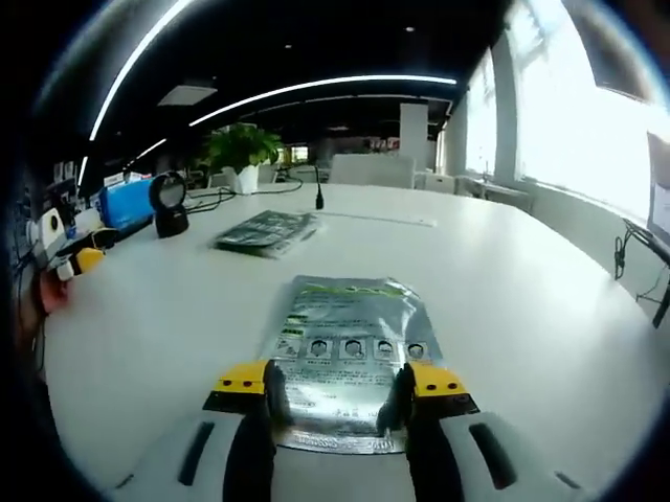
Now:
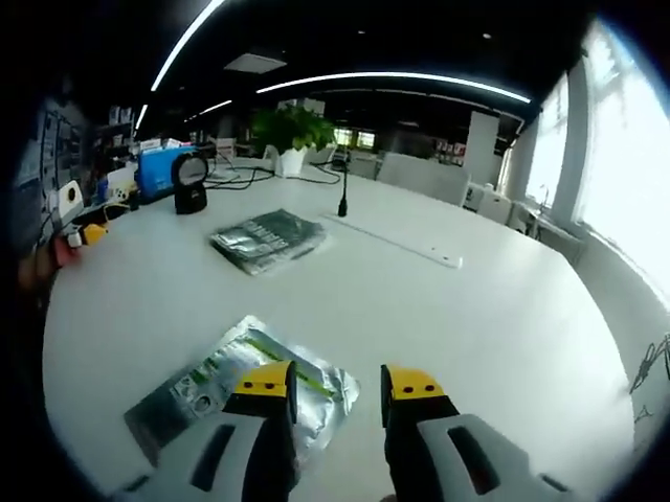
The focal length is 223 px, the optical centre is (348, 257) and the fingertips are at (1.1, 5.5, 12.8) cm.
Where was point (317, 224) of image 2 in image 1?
[308, 214]
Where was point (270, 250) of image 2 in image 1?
[279, 237]
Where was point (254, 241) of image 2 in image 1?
[261, 233]
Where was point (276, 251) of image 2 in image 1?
[286, 237]
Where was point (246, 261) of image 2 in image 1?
[264, 248]
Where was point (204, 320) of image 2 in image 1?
[249, 304]
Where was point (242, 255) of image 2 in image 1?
[257, 245]
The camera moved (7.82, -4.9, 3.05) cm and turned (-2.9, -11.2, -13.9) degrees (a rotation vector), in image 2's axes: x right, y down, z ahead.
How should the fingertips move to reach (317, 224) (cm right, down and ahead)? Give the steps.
Match in image 1: (308, 214)
Lens distortion: small
Without the rotation = (308, 214) rotated by (2.9, 11.2, 13.9) degrees = (364, 200)
Parallax in x = 364 - 317 = 47 px
Pixels from centre = 364 - 348 = 16 px
Depth = (focal length · move right - pixels from centre · move ahead) / parallax = (223 · 7.82 - 16 · 3.05) / 47 = (1743.86 - 48.8) / 47 = 1695.06 / 47 = 36.1 cm
Right of the camera ≈ -5.1 cm
Down from the camera ≈ -5.5 cm
Offset = (right, down, depth) - fingertips = (-5.1, -5.5, 36.1) - (1.1, 5.5, 12.8) = (-6.2, -11.0, 23.3) cm
Between the fingers? no
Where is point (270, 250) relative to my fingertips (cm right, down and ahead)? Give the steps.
Match in image 1: (279, 237)
Lens distortion: small
Without the rotation = (279, 237) rotated by (2.9, 11.2, 13.9) degrees = (332, 216)
Parallax in x = 332 - 270 = 62 px
Pixels from centre = 332 - 348 = -16 px
Depth = (focal length · move right - pixels from centre · move ahead) / parallax = (223 · 7.82 - (-16) · 3.05) / 62 = (1743.86 - (-48.8)) / 62 = 1792.66 / 62 = 28.9 cm
Right of the camera ≈ -10.6 cm
Down from the camera ≈ -1.0 cm
Offset = (right, down, depth) - fingertips = (-10.6, -1.0, 28.9) - (1.1, 5.5, 12.8) = (-11.7, -6.5, 16.1) cm
Between the fingers? no
